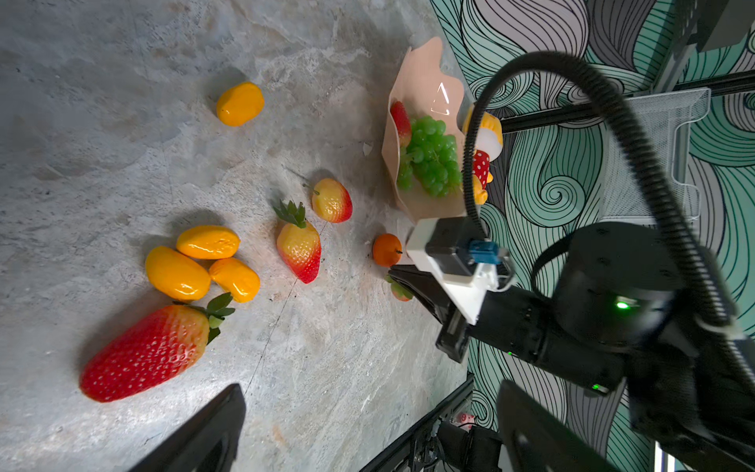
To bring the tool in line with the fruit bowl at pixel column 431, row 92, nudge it right.
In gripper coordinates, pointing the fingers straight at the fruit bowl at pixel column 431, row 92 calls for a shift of 3.8 in to the right and 3.8 in up.
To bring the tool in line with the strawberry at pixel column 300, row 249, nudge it left.
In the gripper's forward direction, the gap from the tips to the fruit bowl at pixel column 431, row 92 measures 15.4 in.
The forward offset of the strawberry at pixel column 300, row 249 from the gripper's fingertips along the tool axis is 5.5 in.
